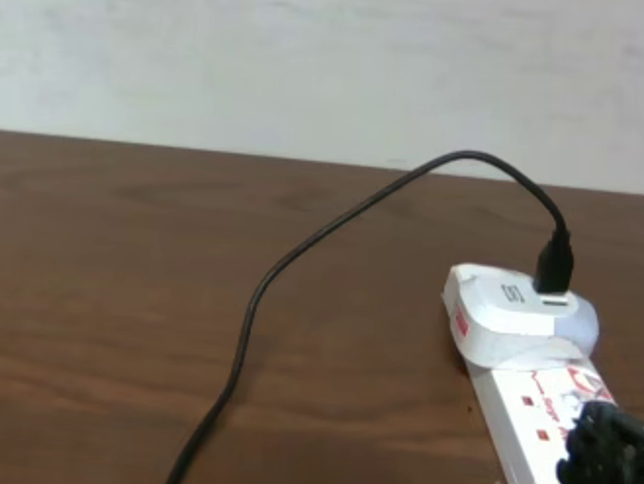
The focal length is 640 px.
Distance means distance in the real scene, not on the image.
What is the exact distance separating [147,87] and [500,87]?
0.322 m

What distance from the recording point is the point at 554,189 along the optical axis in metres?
0.646

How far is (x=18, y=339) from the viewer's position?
0.346m

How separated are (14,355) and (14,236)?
135 mm

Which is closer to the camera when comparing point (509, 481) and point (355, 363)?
point (509, 481)

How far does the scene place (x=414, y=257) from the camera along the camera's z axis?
0.491 metres

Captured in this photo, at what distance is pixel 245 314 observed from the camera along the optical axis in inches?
15.45

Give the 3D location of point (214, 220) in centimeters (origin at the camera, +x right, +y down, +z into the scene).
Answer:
(-8.6, -1.7, 50.0)

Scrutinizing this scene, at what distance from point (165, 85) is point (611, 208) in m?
0.425

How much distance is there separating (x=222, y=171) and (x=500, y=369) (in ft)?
1.061

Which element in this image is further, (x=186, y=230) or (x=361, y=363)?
(x=186, y=230)

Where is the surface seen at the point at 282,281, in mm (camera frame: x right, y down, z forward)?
(-28, 27, 439)

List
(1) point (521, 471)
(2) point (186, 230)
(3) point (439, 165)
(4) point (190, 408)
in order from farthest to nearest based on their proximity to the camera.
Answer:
(3) point (439, 165) > (2) point (186, 230) > (4) point (190, 408) > (1) point (521, 471)

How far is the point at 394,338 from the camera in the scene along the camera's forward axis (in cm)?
40.3

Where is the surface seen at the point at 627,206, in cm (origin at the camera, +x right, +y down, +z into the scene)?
(27.7, -3.2, 62.8)

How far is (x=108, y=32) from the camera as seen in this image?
0.556m

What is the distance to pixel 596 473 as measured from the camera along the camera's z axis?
8.8cm

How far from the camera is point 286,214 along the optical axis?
523mm

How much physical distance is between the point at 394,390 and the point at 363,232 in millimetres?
180

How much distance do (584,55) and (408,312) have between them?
0.312 m

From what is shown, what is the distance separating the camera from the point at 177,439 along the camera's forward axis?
30.5cm

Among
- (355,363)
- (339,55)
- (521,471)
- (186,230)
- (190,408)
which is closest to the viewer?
(521,471)
